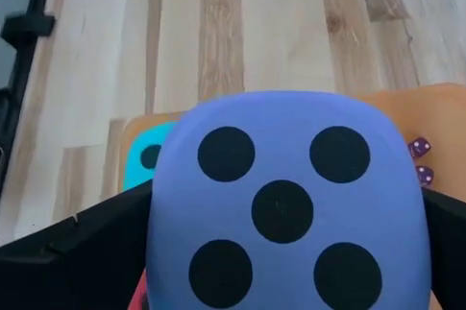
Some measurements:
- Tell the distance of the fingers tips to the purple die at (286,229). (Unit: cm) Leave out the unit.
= 2.9
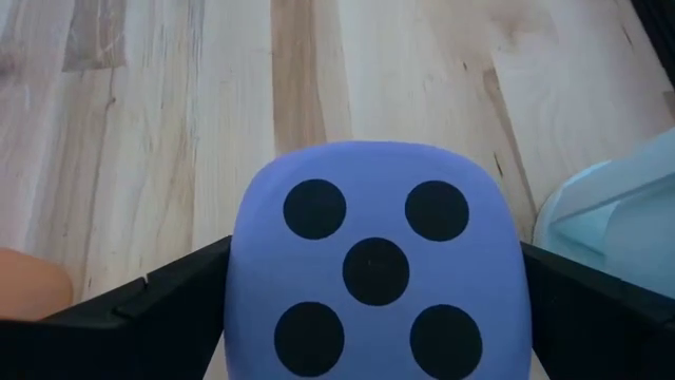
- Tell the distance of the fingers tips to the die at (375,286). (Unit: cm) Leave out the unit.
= 3.0
